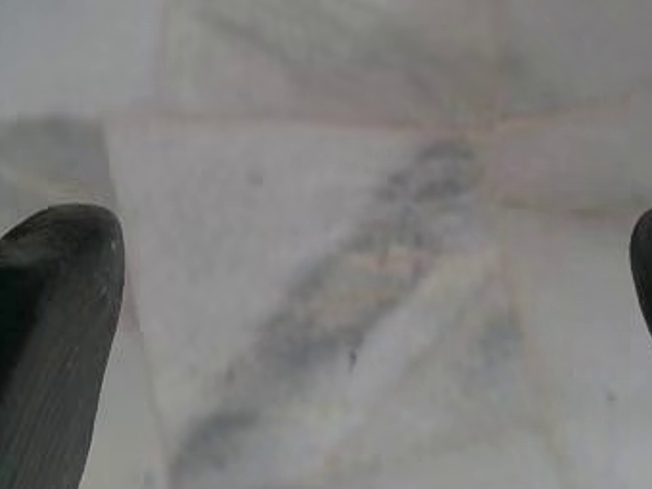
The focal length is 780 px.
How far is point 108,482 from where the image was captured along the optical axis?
0.660 metres

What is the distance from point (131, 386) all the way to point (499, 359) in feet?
1.034

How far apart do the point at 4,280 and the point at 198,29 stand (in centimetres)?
70.5

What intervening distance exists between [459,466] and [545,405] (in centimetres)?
8.9

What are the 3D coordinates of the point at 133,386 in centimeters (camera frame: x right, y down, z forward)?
(-16.8, 12.1, 67.4)

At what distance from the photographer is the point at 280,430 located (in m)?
0.672

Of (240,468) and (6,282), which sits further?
(240,468)

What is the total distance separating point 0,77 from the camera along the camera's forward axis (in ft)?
2.428

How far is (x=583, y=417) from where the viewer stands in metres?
0.681

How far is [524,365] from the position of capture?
686 mm

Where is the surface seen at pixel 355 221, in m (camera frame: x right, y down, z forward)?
(0.024, -0.022, 0.700)

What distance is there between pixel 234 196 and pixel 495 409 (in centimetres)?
28.8

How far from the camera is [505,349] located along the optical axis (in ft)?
2.256

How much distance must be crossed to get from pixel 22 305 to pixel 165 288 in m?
0.632

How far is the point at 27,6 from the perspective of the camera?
757 millimetres

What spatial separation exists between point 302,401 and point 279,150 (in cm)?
22.3

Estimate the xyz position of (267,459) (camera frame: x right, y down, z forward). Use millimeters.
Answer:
(-51, 178, 668)

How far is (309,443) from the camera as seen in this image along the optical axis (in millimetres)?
671

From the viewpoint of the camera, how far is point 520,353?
68.8 cm

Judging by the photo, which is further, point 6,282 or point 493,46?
point 493,46
